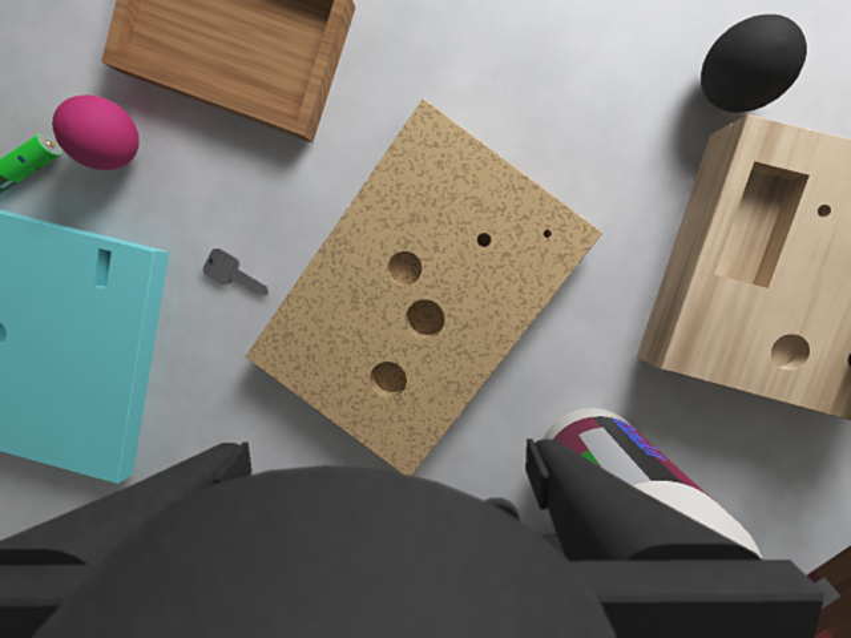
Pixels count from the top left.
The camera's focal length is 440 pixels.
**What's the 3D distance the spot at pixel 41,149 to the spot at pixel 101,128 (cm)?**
6

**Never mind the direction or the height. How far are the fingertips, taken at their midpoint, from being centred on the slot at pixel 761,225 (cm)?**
18

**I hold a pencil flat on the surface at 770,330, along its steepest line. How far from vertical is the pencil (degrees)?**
90

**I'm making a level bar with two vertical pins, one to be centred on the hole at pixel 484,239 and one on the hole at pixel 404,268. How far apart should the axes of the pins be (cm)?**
5

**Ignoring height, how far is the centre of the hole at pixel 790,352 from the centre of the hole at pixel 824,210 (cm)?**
7

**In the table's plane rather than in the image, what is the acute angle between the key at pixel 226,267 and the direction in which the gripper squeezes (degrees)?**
31

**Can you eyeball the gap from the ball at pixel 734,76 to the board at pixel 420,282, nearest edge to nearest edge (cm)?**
8

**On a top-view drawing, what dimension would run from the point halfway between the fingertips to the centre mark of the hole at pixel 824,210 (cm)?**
21

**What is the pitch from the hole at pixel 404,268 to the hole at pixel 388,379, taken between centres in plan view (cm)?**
7

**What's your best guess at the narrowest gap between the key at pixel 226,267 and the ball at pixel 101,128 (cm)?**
7

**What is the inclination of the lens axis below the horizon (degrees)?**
82

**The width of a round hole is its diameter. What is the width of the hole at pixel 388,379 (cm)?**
2

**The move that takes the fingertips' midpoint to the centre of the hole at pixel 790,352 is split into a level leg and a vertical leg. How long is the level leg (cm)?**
18

